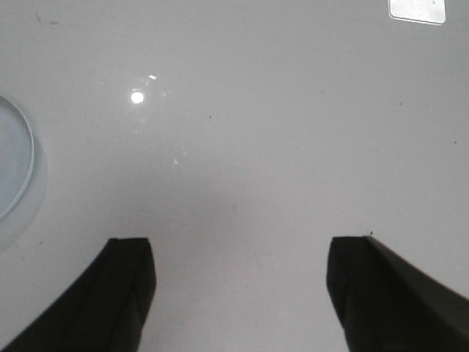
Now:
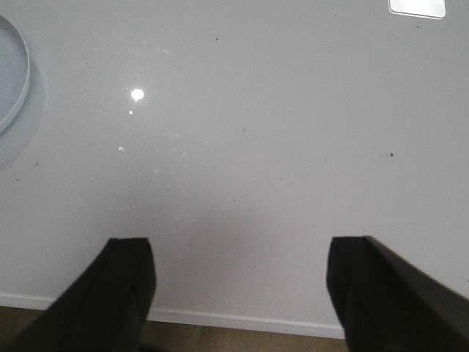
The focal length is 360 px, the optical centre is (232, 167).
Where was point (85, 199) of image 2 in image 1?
hidden
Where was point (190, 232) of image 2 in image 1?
[180, 313]
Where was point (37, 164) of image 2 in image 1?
[39, 246]
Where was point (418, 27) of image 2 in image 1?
[398, 103]
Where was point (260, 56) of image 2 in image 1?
[249, 133]
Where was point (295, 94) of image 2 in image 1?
[281, 172]
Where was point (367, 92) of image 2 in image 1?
[348, 171]
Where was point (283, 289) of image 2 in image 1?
out of view
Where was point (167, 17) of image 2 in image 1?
[162, 95]
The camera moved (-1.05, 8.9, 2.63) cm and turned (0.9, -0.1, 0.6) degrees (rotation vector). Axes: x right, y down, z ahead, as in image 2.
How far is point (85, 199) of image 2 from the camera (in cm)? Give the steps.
Same point in image 1: hidden, so can't triangulate
Depth: about 32.9 cm
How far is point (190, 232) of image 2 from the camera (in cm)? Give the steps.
Same point in image 1: (180, 313)
Lens distortion: small
Without the rotation = (180, 313) rotated by (-0.9, 0.1, -0.6) degrees = (182, 320)
Parallax in y = 320 - 232 = 88 px
Pixels from centre = 320 - 167 = 153 px
Depth = (focal length * move down - pixels from centre * move ahead) / parallax = (360 * 8.9 - 153 * 2.63) / 88 = (3204 - 402.39) / 88 = 2801.61 / 88 = 31.8 cm
